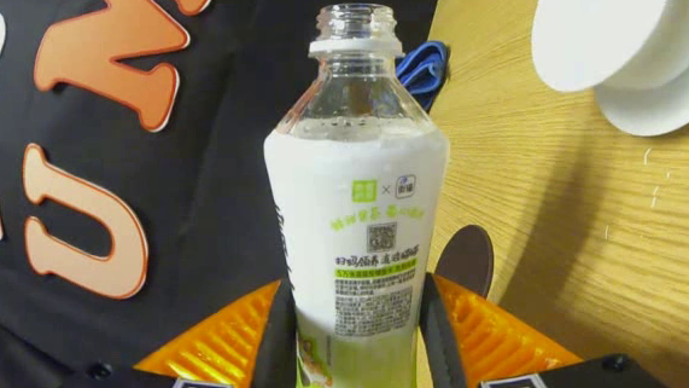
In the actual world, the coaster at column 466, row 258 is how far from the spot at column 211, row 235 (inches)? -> about 17.8 in
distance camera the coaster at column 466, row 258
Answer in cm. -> about 28.9 cm
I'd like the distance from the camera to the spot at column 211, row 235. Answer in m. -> about 0.616 m
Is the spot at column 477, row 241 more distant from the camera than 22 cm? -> yes
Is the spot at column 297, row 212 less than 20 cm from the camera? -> yes
